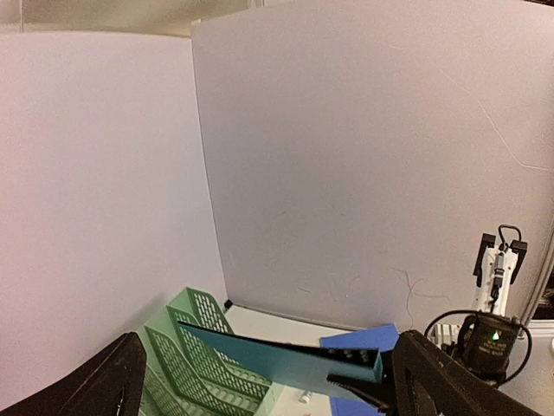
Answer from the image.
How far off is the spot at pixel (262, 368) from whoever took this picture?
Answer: ~0.345 meters.
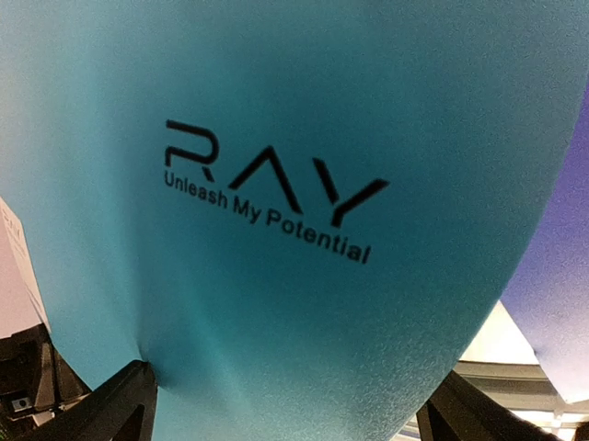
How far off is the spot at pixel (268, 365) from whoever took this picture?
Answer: ~0.070 meters.
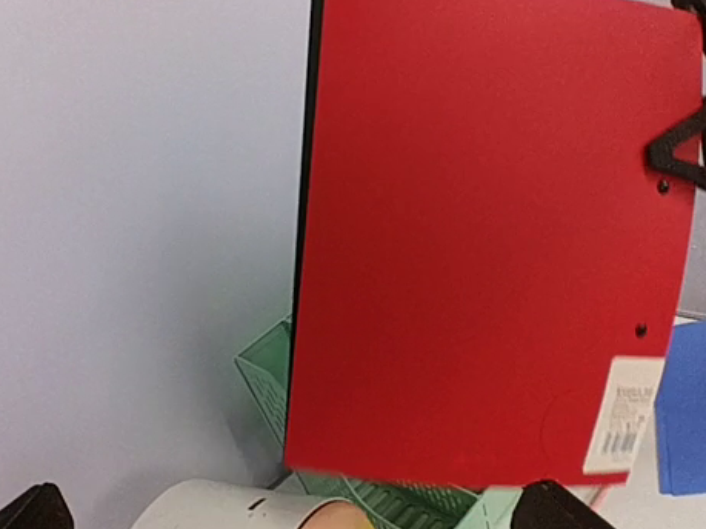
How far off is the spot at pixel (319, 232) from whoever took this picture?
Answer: ~0.300 meters.
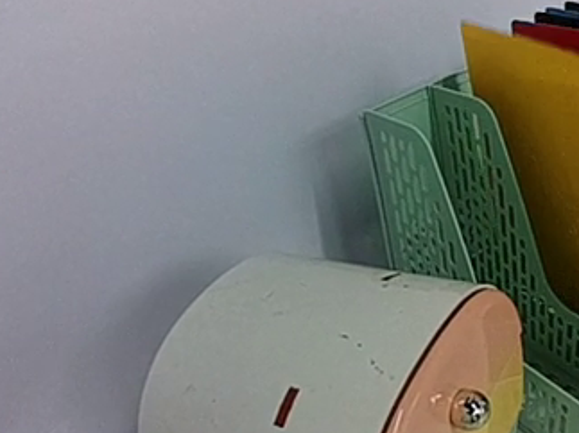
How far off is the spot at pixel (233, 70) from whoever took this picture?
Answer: ~0.560 meters.
